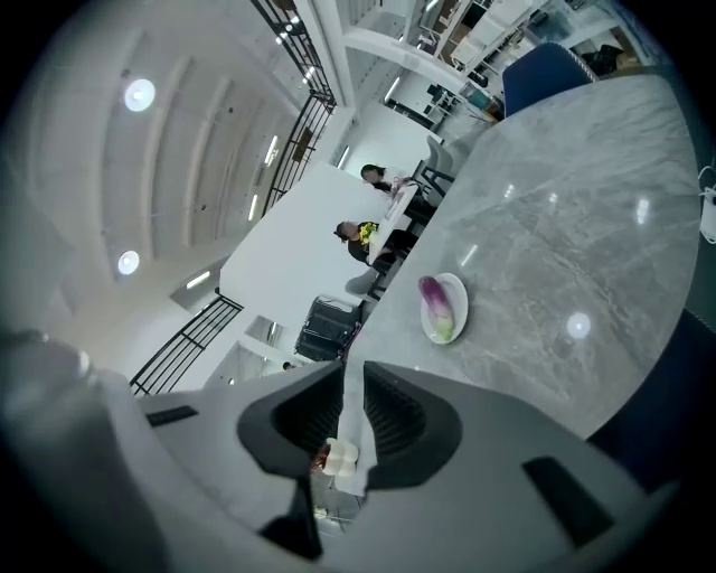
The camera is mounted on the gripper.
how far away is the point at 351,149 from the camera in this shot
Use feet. 14.3 feet
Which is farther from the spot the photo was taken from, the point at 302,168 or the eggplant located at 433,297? the point at 302,168
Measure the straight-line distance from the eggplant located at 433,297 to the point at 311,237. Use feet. 10.5 feet
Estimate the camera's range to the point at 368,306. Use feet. 11.8 feet
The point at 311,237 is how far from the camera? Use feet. 10.6 feet
